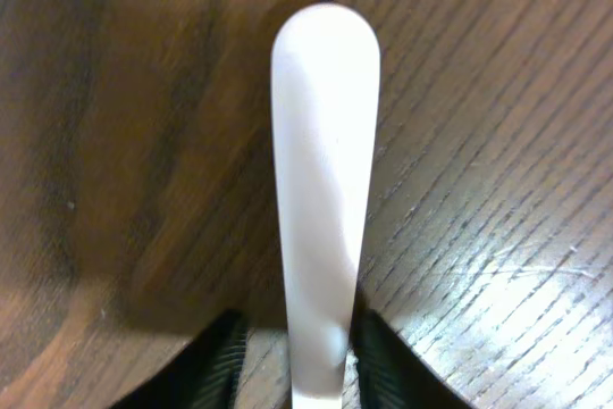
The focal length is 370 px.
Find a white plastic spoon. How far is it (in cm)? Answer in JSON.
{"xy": [326, 52], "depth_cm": 7.4}
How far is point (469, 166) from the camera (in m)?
0.08
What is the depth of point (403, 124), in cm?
8.2
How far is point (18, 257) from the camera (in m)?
0.10
